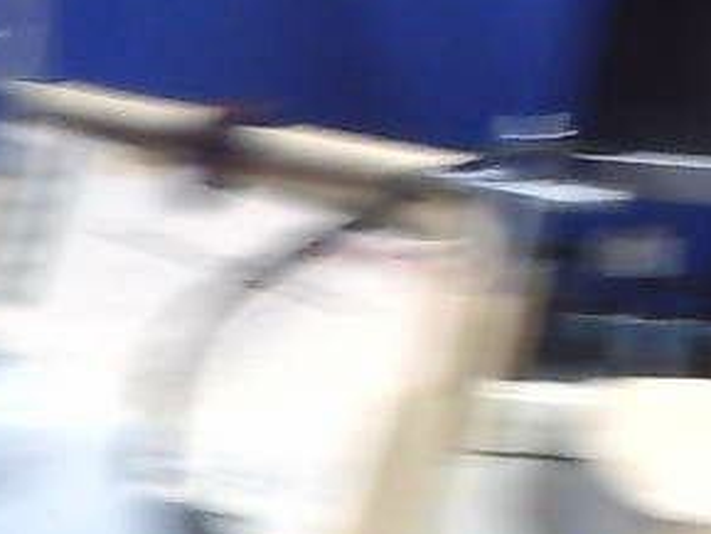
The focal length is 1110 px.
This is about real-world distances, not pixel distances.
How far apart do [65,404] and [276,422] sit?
2.87 inches

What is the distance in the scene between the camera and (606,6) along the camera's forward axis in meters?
0.389

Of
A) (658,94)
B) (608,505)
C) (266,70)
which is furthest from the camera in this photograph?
(266,70)

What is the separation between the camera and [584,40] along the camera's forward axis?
401 mm

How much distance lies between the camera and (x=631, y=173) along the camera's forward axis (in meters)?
0.407

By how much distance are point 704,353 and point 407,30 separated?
0.204 meters

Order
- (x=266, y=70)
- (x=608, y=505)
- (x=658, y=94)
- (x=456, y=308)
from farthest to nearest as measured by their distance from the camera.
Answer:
1. (x=266, y=70)
2. (x=608, y=505)
3. (x=658, y=94)
4. (x=456, y=308)

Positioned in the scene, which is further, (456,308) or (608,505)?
(608,505)

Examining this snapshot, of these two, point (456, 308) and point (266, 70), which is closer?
point (456, 308)

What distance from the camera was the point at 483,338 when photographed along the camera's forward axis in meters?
0.360

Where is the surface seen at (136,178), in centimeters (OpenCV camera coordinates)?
(-7.7, -3.1, 39.3)

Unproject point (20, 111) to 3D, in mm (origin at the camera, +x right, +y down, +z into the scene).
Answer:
(-121, -56, 407)

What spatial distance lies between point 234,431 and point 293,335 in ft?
0.125

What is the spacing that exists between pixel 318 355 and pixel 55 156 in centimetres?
12.1

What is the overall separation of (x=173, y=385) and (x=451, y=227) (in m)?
0.108

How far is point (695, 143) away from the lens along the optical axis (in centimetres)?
40.5

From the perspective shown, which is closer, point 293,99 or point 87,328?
point 87,328

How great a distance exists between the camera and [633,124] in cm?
40.3

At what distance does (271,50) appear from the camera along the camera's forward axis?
1.779ft

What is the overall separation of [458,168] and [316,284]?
0.199ft

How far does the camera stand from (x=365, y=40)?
1.775 ft

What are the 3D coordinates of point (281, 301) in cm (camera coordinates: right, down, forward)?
(-2.5, 1.2, 37.5)

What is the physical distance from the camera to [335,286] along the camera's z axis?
1.221 ft
